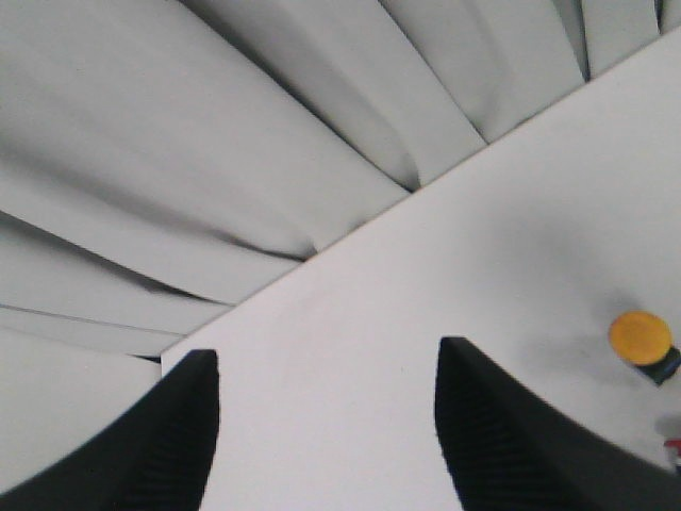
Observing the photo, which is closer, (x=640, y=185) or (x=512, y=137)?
(x=640, y=185)

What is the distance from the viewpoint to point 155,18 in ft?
1.098

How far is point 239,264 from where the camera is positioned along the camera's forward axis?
608 mm

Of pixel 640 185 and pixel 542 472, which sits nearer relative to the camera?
pixel 542 472

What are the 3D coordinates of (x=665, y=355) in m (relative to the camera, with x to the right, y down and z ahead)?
(0.235, 0.089, 0.381)

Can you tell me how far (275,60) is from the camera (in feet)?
1.354

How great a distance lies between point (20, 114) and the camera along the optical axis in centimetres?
37.7

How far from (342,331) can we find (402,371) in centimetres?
8.9

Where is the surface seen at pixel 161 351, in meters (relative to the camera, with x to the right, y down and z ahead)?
(-0.249, 0.166, 0.726)

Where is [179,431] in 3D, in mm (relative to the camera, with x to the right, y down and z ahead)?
(-26, 32, 85)

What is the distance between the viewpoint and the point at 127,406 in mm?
677

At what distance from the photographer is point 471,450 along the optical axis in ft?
0.324

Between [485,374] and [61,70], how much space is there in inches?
14.13

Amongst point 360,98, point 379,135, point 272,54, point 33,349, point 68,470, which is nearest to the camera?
point 68,470

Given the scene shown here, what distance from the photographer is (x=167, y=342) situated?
0.712 meters

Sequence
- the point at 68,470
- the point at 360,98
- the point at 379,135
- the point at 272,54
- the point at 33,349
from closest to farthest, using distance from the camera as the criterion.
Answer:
the point at 68,470, the point at 272,54, the point at 360,98, the point at 379,135, the point at 33,349

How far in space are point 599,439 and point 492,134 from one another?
1.703 ft

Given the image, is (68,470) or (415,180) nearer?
(68,470)

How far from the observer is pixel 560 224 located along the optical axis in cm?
49.3

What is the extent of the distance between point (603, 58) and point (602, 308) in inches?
9.97

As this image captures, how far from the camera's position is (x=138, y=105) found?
0.391 meters

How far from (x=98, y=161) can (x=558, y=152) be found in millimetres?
425

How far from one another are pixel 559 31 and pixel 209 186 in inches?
13.62
